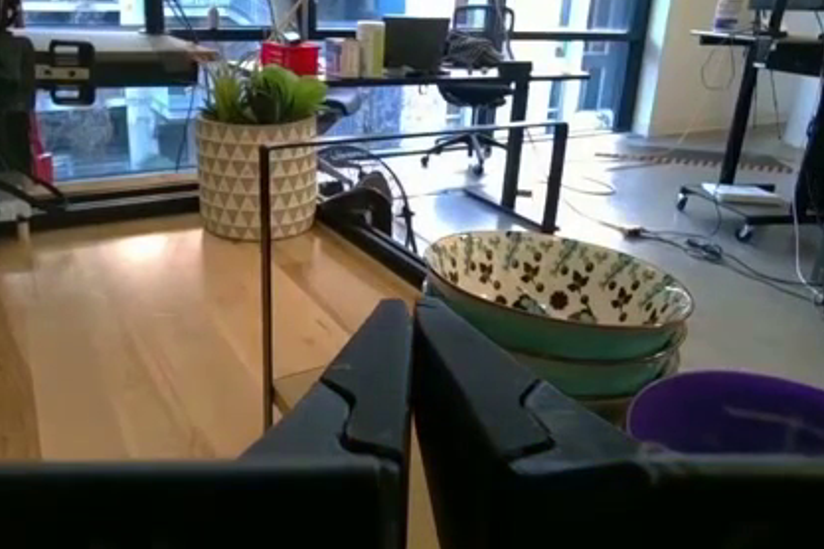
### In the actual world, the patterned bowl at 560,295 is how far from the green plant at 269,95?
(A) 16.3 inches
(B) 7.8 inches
(A) 16.3 inches

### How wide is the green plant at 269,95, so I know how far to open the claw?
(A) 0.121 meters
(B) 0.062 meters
(B) 0.062 meters

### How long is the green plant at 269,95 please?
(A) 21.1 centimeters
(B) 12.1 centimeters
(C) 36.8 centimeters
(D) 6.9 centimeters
(B) 12.1 centimeters

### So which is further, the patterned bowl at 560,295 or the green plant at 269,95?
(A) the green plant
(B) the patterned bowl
(A) the green plant

